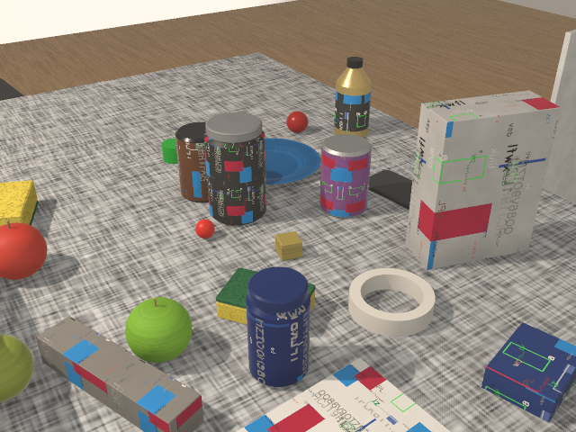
How much is the distance from the jar at pixel <278, 326> to the ball at pixel <297, 121>? Use millimetres. Use a full sentence. Answer: The real-world distance between the jar at pixel <278, 326> and the ball at pixel <297, 121> is approximately 658 millimetres.
How far from the camera would you say the spot at pixel <334, 332> is? Use millimetres. Use a full sentence. Answer: The spot at pixel <334, 332> appears at a camera distance of 741 millimetres.
What's the distance to the ball at pixel <297, 121> from the camera position? Use millimetres. Use a full sentence. Answer: The depth at the ball at pixel <297, 121> is 1208 millimetres.
Tell me the distance between the spot at pixel <382, 325> and the box at pixel <532, 371>. Use millimetres. Use a full sentence. Answer: Measured in 3D, the distance from the spot at pixel <382, 325> to the box at pixel <532, 371> is 167 millimetres.
